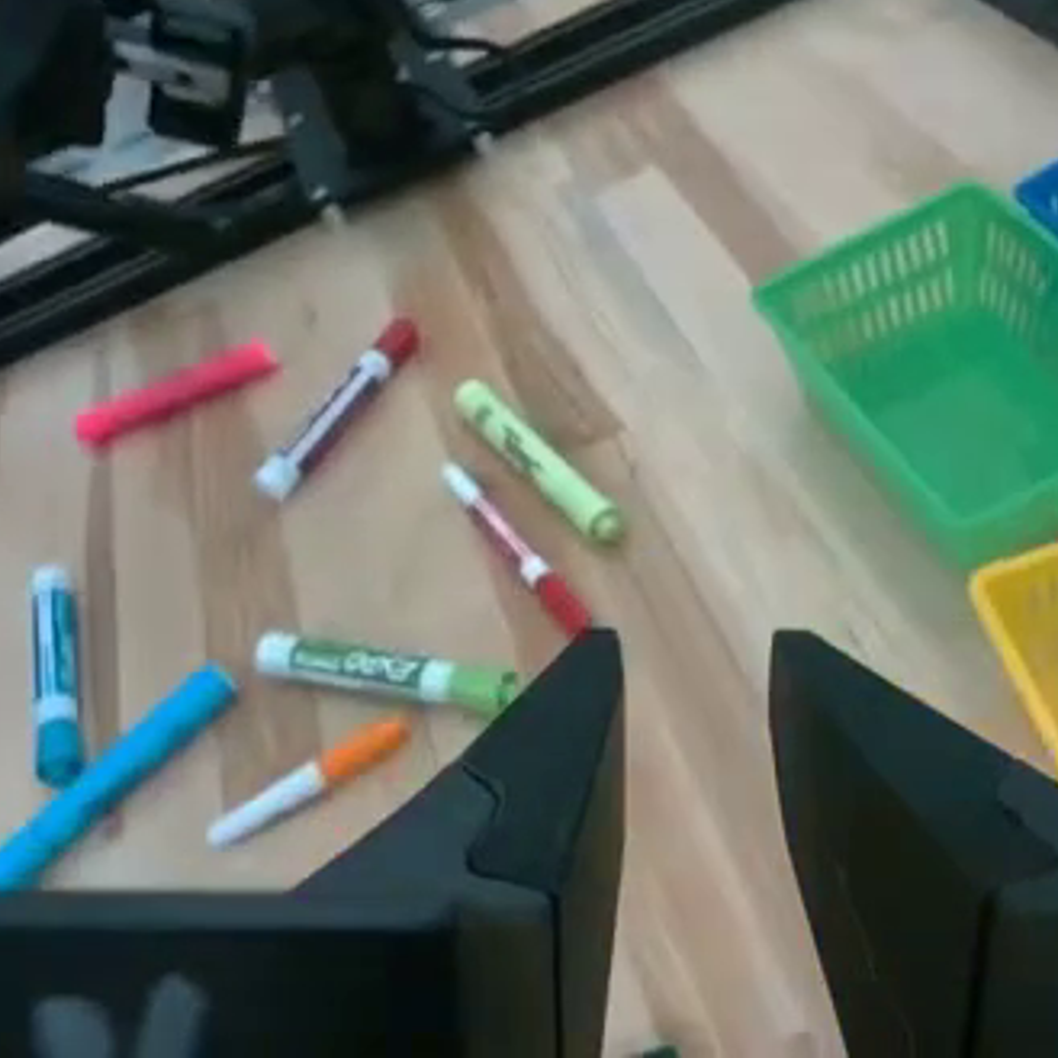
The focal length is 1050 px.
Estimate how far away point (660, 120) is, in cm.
64.2
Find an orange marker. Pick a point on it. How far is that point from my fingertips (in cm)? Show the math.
Where the fingertips would meet: at (695, 664), depth ≈ 10.9 cm
Orange marker: at (374, 741), depth ≈ 41.0 cm
Forward = object depth - fingertip depth = 41.0 - 10.9 = 30.1 cm
Right of the fingertips ≈ -9.7 cm
Down from the fingertips ≈ 8.1 cm
Total distance = sqrt(forward^2 + right^2 + down^2) = sqrt(30.1^2 + (-9.7)^2 + 8.1^2) = 32.6 cm
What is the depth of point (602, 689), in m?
0.09
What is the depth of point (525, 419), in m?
0.51
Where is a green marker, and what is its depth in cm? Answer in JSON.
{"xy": [586, 509], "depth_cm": 44.4}
